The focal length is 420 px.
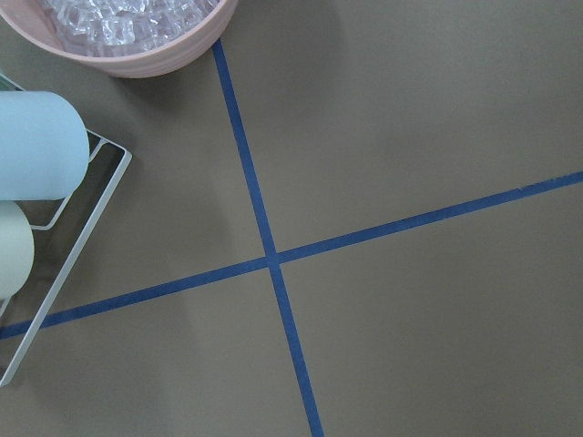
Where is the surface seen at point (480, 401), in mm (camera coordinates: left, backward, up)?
(-162, -363, -156)

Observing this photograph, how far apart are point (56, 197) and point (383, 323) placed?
0.899ft

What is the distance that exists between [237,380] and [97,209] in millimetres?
190

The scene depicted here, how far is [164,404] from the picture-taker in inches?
14.13

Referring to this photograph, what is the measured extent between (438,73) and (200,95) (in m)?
0.22

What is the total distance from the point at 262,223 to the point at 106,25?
20.2 cm

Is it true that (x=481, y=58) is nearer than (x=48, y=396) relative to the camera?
No

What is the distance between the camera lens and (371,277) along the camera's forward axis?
373 millimetres

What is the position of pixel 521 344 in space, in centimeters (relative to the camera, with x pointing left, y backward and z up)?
(-20.0, -36.9, -10.8)

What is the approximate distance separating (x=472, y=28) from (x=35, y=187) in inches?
15.41

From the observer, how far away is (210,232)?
1.228 ft

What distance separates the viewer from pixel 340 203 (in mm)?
379

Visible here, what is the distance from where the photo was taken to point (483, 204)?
38.1 centimetres

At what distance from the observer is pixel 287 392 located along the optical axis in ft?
1.19

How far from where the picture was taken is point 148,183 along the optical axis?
0.38 meters

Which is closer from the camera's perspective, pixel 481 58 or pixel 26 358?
pixel 26 358

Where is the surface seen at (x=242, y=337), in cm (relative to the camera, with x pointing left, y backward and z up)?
(4.2, -36.6, -10.0)

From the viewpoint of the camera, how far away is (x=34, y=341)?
36.2 cm

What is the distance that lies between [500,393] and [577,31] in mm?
344

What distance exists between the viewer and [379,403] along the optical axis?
362 mm
